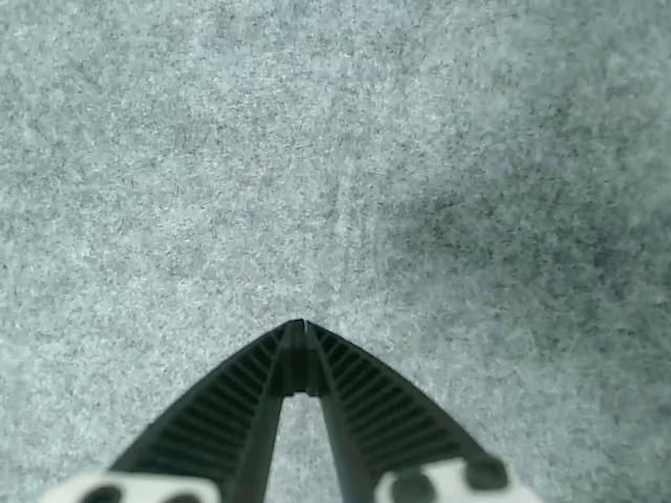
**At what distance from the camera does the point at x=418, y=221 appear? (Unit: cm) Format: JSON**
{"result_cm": 18}

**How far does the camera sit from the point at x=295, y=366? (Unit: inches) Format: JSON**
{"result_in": 5}

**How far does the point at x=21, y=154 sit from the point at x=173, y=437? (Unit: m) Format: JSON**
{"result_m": 0.18}

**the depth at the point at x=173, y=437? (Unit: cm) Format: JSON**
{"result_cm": 9}

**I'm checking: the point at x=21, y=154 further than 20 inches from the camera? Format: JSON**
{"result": false}

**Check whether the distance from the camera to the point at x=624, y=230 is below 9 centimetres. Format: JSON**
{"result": false}

